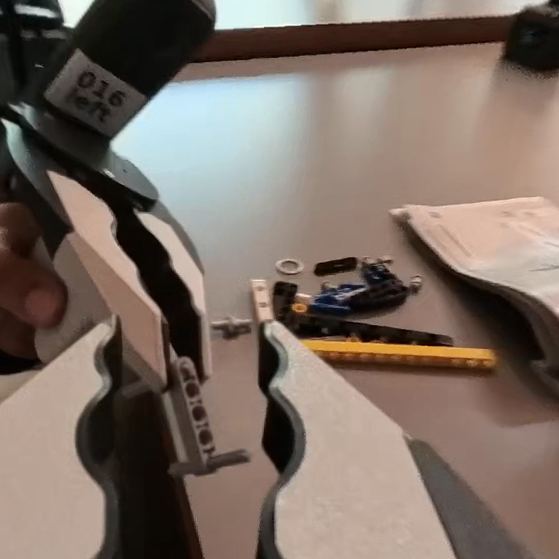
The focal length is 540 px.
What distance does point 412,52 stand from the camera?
2.694 feet

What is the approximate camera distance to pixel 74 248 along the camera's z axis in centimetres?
18.2

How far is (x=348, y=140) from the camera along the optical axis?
55.4cm

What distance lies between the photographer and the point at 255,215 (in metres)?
0.42

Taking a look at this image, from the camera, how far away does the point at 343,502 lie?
78 mm

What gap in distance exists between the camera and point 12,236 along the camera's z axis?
9.10 inches

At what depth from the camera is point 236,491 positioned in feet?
0.72

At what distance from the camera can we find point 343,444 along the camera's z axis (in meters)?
0.09

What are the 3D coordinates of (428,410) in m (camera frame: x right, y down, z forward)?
(0.073, 0.068, 0.274)

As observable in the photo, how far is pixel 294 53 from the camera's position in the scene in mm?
801
